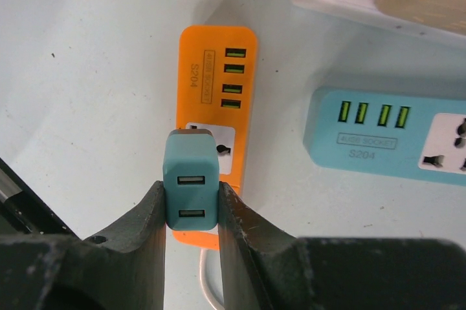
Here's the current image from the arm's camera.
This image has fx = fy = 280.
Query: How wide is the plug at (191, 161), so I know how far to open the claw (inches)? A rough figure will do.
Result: 1
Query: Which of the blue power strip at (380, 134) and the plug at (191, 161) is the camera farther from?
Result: blue power strip
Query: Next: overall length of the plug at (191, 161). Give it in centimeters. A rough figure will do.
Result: 5
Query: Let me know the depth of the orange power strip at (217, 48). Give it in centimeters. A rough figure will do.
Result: 17
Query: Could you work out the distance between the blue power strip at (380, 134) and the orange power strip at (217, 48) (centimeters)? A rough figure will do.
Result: 11
